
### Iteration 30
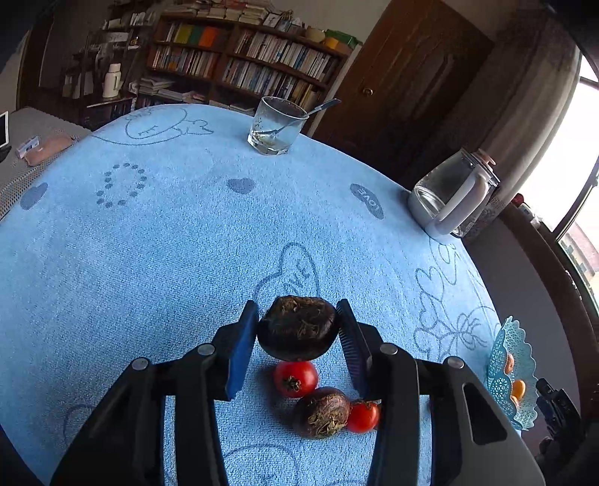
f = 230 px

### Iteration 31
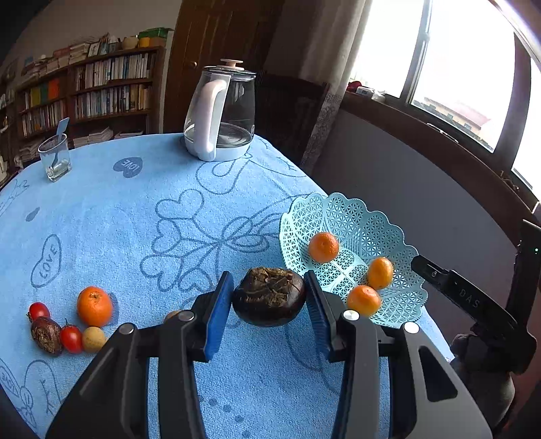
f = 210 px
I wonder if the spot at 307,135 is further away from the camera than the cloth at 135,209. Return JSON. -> {"result": true}
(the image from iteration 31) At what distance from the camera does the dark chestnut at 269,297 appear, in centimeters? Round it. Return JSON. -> {"result_cm": 10}
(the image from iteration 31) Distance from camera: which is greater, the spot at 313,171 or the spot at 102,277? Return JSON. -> {"result": "spot at 313,171"}
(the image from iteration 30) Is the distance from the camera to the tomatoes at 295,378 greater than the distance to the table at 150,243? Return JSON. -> {"result": false}
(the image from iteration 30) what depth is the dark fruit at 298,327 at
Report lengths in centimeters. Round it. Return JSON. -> {"result_cm": 10}
